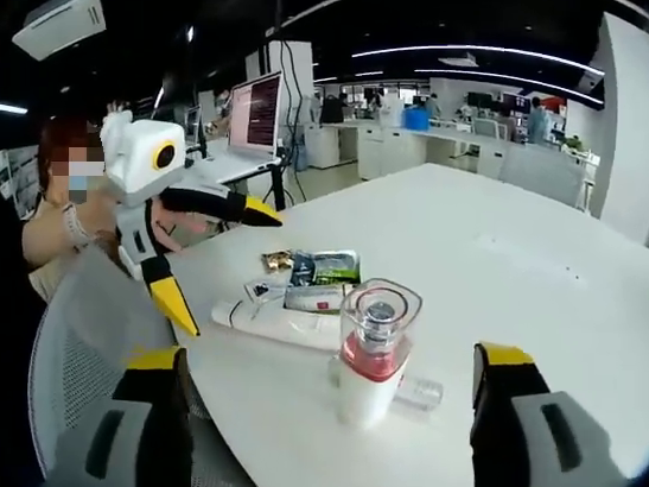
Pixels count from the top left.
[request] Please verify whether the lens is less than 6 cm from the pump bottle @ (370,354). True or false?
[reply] false
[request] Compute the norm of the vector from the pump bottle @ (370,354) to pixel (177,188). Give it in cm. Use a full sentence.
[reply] The distance from the pump bottle @ (370,354) to pixel (177,188) is 22.6 cm.
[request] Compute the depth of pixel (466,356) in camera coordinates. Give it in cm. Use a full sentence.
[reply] Pixel (466,356) sits 24.8 cm from the camera.
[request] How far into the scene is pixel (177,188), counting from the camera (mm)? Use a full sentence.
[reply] The z-distance from the camera to pixel (177,188) is 215 mm.
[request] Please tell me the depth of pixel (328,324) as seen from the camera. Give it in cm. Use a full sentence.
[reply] The z-distance from the camera to pixel (328,324) is 30.4 cm.
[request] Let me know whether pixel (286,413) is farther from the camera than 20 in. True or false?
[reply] false
